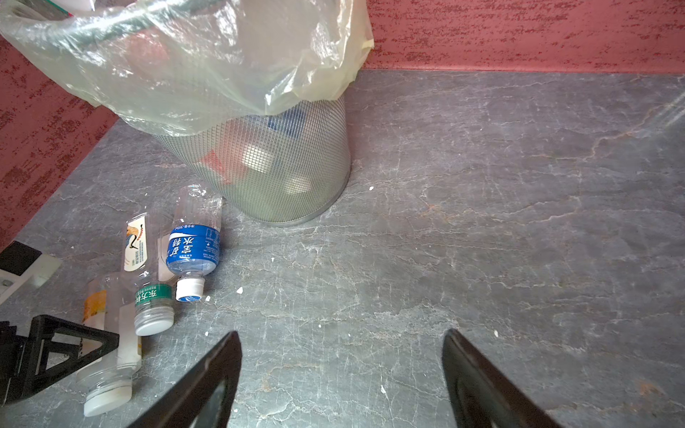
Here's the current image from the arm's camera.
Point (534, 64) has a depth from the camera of 45.0 centimeters.
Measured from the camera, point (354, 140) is 43.8 centimeters away.
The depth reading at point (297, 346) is 29.8 centimeters.
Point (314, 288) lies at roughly 32.8 centimeters from the camera.
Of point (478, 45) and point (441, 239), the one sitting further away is point (478, 45).
